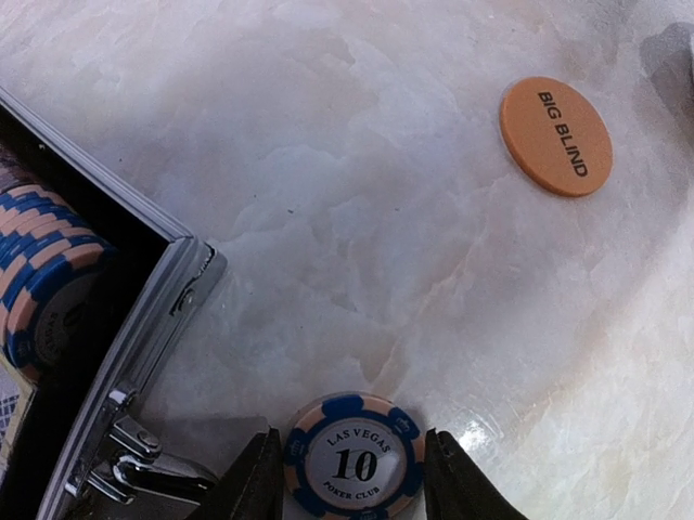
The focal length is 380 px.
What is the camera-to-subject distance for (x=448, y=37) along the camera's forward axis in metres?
0.124

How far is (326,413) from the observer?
0.096 meters

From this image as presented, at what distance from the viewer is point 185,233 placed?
0.074 m

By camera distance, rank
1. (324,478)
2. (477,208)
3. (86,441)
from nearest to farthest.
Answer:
(86,441)
(324,478)
(477,208)

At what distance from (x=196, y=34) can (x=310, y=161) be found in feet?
0.238

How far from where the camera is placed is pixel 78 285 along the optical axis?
0.226 ft

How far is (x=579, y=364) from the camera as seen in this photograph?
106 mm

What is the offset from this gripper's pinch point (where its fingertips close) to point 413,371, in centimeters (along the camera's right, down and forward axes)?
(1.7, -2.0, 0.9)

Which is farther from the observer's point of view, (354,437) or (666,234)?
(666,234)

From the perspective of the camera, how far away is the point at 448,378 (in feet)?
0.339

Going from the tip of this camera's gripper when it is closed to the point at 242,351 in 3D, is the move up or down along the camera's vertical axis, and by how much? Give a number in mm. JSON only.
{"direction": "up", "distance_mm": 26}

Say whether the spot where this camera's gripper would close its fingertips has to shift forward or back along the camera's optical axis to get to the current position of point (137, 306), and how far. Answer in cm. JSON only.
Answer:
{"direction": "back", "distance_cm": 2.5}

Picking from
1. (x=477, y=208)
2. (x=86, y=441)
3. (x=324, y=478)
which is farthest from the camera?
(x=477, y=208)

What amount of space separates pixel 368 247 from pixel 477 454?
7.0 cm

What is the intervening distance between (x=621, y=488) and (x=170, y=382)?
0.161 metres

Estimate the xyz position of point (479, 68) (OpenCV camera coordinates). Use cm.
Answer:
(4.8, -7.0, 12.2)

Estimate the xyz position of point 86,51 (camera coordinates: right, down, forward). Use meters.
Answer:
(-0.109, -0.087, 0.117)

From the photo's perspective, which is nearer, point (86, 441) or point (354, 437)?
point (86, 441)

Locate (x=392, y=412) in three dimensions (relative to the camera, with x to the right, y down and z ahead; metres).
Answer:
(0.012, 0.041, 0.097)

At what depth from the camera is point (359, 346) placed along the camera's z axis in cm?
10.4

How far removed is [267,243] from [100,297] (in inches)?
1.99

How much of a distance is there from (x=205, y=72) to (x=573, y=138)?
0.432ft

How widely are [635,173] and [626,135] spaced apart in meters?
0.017

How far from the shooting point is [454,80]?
0.395ft

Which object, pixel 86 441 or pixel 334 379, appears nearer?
pixel 86 441

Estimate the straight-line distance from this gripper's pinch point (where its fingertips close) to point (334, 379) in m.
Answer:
0.020

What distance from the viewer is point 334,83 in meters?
0.117
